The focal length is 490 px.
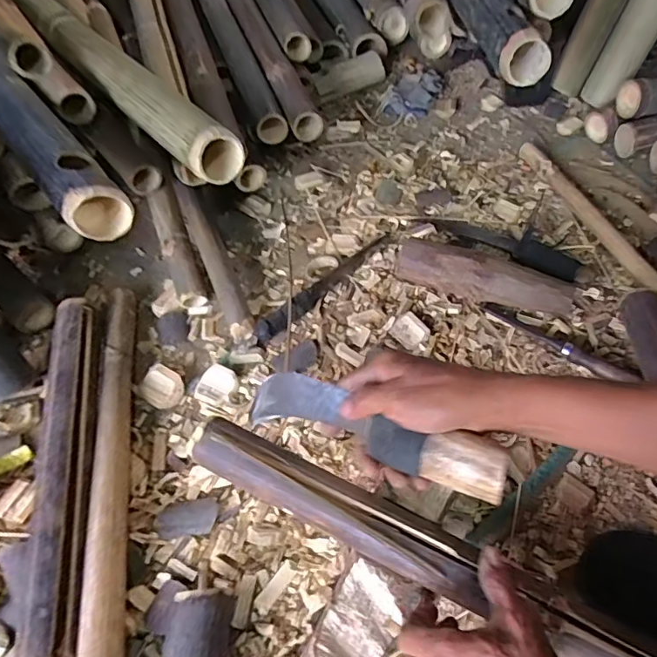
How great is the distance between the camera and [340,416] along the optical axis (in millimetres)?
417

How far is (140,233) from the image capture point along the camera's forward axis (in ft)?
2.942

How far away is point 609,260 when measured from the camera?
27.22 inches

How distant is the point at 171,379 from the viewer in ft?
2.318

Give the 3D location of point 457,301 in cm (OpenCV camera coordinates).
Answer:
(19.3, -3.9, 69.5)

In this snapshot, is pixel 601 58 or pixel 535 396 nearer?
pixel 535 396

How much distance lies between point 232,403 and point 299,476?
21.1 centimetres

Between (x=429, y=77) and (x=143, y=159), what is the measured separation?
55.8 cm

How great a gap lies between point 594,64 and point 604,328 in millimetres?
577

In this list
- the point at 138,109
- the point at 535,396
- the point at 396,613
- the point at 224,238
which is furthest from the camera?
the point at 224,238

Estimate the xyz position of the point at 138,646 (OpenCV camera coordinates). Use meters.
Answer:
(-0.185, 0.325, 0.546)

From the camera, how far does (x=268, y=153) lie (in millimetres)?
952

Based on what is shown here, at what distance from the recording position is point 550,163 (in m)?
0.778

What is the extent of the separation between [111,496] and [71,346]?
20.9 cm

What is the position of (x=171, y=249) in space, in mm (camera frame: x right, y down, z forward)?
(-220, -116, 792)

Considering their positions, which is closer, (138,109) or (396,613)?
(396,613)

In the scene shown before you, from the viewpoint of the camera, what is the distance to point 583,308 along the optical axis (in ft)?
2.153

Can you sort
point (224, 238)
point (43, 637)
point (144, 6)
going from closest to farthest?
point (43, 637)
point (224, 238)
point (144, 6)

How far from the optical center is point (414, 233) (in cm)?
77.9

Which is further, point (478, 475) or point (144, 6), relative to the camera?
point (144, 6)

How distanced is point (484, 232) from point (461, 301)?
147 millimetres

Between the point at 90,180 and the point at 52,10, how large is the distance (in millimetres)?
540

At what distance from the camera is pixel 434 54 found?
1.047 metres
